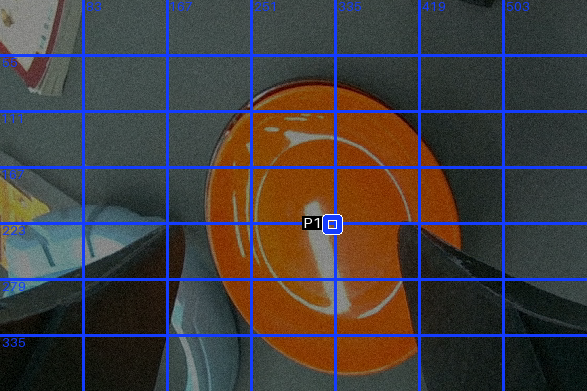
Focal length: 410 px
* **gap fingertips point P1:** 7.9 cm
